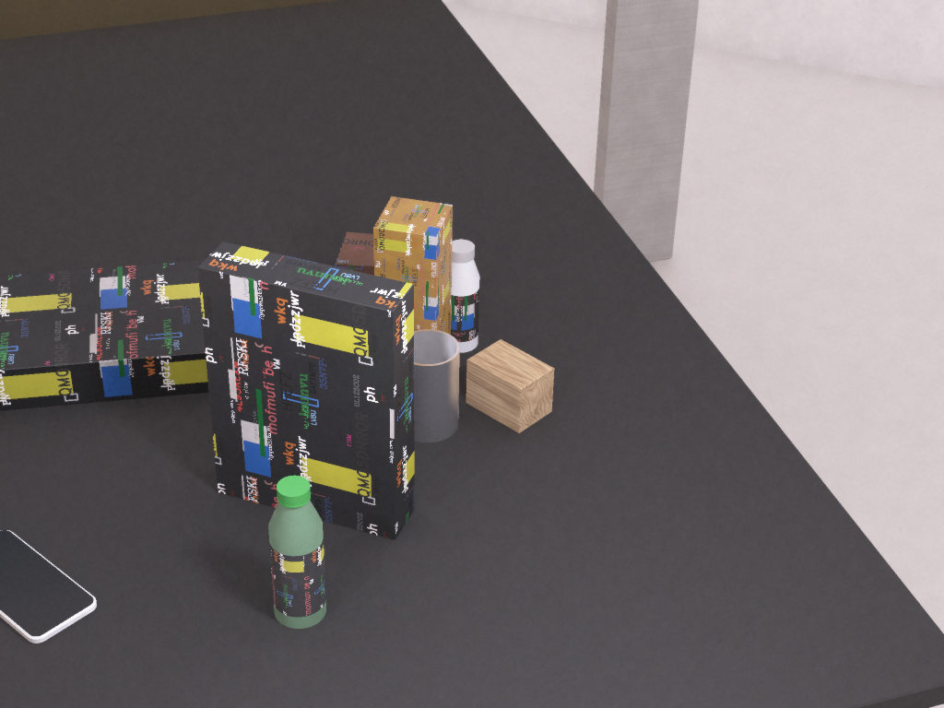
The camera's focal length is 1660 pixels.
est. distance the spot at pixel column 467, row 221 to the mug at column 435, row 385: 1.5 feet
the box at column 311, row 384 z distance from camera: 5.2 feet
measured depth of the bottle at column 465, row 295: 6.2 feet
the block at column 510, row 385 depth estimate: 5.8 feet
camera depth of the mug at column 435, row 385: 5.7 feet
